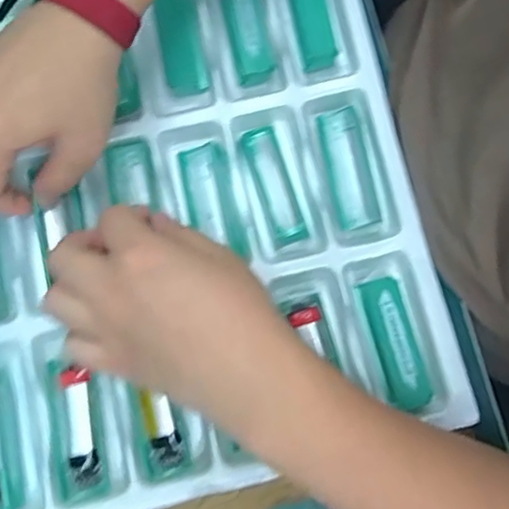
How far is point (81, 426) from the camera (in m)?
0.364
